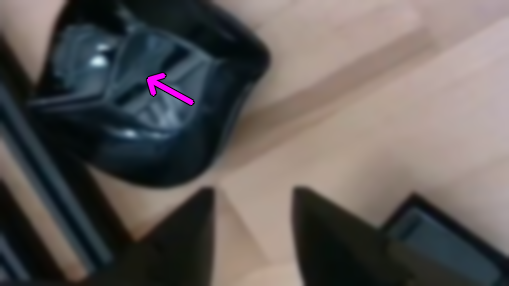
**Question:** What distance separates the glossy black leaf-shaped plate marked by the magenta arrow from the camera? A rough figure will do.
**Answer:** About 6 in.

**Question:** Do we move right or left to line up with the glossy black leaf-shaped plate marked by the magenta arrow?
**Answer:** Left, that's it.

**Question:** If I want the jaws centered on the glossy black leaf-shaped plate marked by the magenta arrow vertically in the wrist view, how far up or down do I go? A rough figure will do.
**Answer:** Go 1 in up.

